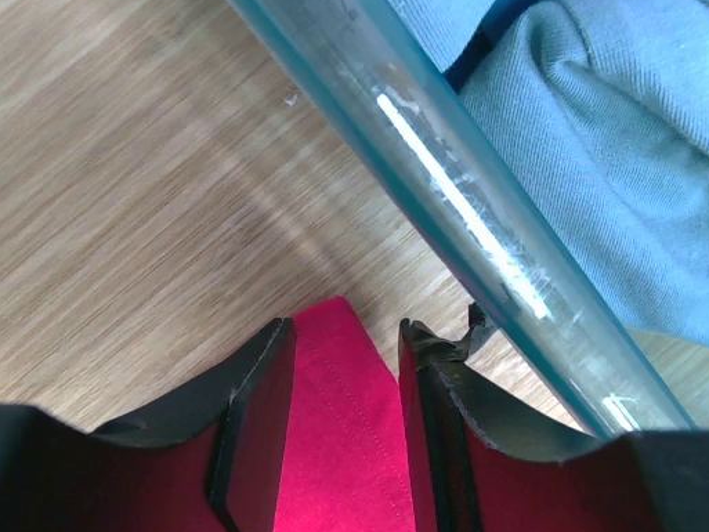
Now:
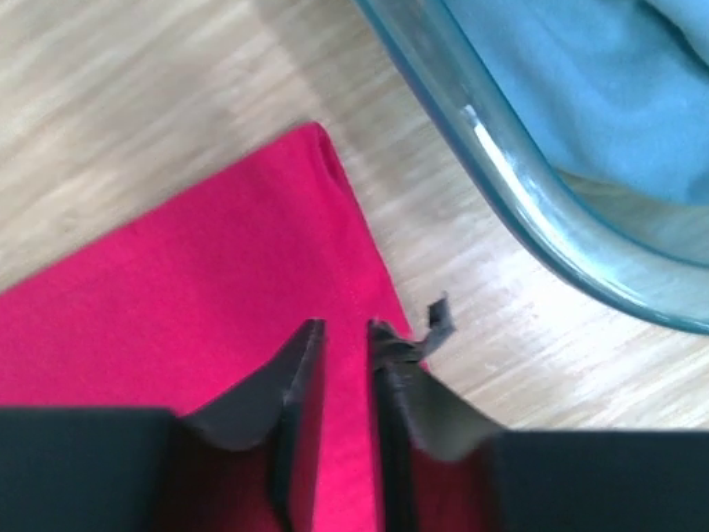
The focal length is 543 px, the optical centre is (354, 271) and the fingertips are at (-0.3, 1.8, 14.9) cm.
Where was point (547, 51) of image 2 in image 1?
[631, 229]
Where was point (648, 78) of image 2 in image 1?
out of view
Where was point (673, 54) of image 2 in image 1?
out of view
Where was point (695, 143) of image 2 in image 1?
out of view
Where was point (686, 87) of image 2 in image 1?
out of view
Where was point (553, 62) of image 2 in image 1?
[636, 240]
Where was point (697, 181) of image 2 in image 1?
out of view
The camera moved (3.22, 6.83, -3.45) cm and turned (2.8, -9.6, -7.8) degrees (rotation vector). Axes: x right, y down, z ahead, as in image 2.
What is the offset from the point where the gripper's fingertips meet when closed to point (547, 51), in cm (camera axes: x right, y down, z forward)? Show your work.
In image 1: (631, 229)
Lens distortion: small
Corrected for the turn = (631, 229) rotated by (-2.8, 9.6, 7.8) degrees = (759, 301)
Shift in y = 301 - 51 = 250 px
Pixels from centre = 301 - 271 = 30 px
Depth = (focal length * move down - pixels from centre * move ahead) / shift = (543 * 6.83 - 30 * (-3.45)) / 250 = (3708.69 - (-103.5)) / 250 = 3812.19 / 250 = 15.2 cm
Right of the camera = (x - centre x) * depth / focal length = (547 - 354) * 15.2 / 543 = 5.4 cm
Down from the camera = (y - centre y) * depth / focal length = (51 - 271) * 15.2 / 543 = -6.2 cm
From the fingertips = (right, down, depth) - fingertips = (5.4, -6.2, 15.2) - (-0.3, 1.8, 14.9) = (5.7, -8.0, 0.3) cm
Would closing now pinch that exact spot? no
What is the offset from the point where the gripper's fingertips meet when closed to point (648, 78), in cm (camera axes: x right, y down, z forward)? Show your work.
In image 1: out of view, so can't triangulate
Depth by eye: about 15.1 cm
Right of the camera: about 8.3 cm
Down from the camera: about -5.5 cm
From the fingertips = (right, down, depth) - fingertips = (8.3, -5.5, 15.1) - (-0.3, 1.8, 14.9) = (8.6, -7.3, 0.2) cm
Would closing now pinch that exact spot? no
